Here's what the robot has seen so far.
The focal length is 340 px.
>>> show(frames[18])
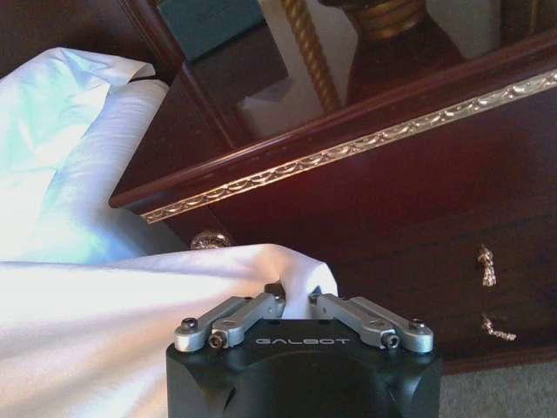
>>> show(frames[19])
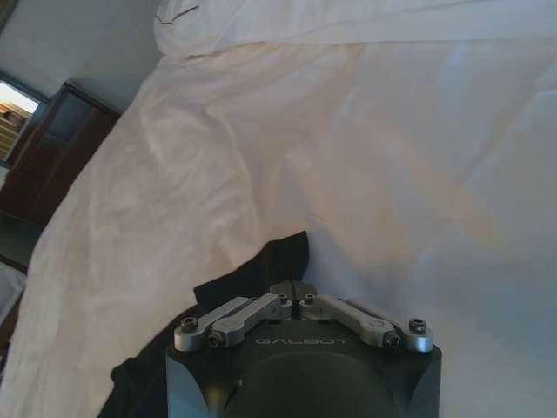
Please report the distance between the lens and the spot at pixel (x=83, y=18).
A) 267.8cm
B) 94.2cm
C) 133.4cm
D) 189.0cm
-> A) 267.8cm
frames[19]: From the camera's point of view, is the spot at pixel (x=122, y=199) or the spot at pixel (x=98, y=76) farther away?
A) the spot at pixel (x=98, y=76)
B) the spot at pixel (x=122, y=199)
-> A) the spot at pixel (x=98, y=76)
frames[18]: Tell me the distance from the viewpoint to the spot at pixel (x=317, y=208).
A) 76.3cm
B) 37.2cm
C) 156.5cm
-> B) 37.2cm
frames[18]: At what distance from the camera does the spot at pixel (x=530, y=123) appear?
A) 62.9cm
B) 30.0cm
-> B) 30.0cm
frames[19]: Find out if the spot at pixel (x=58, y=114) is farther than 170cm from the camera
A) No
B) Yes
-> B) Yes
